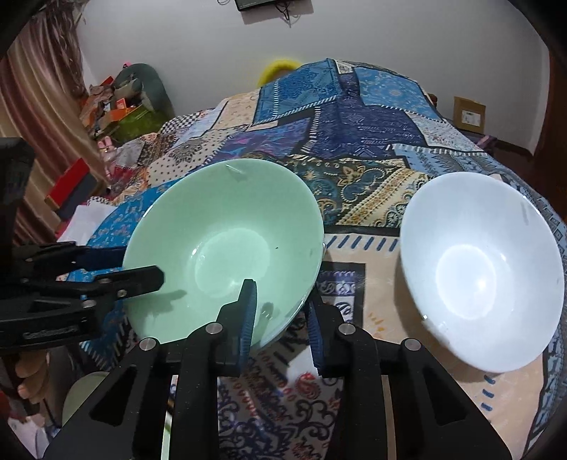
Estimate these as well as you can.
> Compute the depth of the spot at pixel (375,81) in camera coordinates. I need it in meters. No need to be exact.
0.41 m
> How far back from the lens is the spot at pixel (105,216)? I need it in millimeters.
543 mm
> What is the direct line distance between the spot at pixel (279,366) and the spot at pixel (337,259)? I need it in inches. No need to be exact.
3 in
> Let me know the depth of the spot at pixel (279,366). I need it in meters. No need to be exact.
0.12 m
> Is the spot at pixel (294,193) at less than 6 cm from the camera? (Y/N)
N
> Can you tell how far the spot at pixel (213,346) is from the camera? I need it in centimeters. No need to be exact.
7 cm
